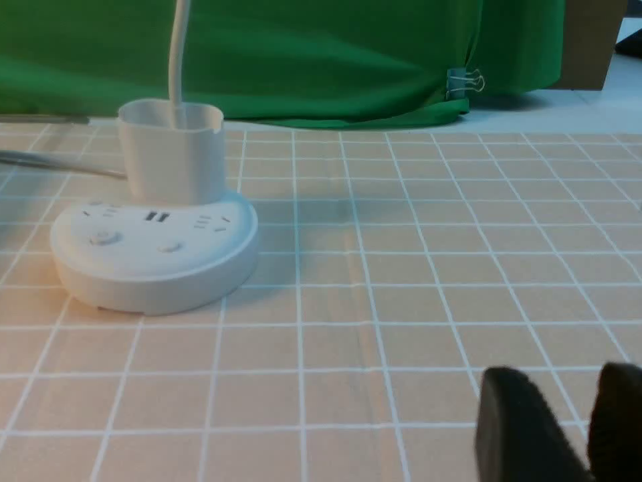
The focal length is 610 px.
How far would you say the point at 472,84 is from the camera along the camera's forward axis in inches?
24.68

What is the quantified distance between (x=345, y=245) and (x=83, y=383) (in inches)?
7.91

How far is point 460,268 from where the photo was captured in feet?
1.40

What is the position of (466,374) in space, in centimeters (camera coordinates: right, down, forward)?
(8.3, 7.6, 34.2)

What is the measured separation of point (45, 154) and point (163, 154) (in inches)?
7.97

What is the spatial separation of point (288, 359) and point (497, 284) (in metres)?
0.16

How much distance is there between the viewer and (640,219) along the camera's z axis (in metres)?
0.49

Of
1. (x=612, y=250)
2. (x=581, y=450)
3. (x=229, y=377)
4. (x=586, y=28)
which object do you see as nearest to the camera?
(x=581, y=450)

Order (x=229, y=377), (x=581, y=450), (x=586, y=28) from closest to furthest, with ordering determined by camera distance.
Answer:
(x=581, y=450) < (x=229, y=377) < (x=586, y=28)

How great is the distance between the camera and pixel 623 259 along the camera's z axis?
442 mm

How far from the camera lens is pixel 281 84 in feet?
2.05

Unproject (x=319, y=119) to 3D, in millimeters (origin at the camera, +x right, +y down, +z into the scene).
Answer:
(-1, -126, 631)

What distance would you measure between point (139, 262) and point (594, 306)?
0.29 meters

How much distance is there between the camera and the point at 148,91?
620 millimetres

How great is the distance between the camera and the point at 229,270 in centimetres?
39.0

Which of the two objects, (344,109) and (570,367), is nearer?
(570,367)

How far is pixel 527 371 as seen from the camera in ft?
1.13

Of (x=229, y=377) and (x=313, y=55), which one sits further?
(x=313, y=55)

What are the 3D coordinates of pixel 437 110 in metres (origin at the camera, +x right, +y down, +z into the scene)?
(0.121, -0.136, 0.628)

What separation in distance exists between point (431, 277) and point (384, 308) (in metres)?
0.05

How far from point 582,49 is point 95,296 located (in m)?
0.61

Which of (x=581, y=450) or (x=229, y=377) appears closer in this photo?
(x=581, y=450)

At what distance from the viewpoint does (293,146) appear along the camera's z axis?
583mm
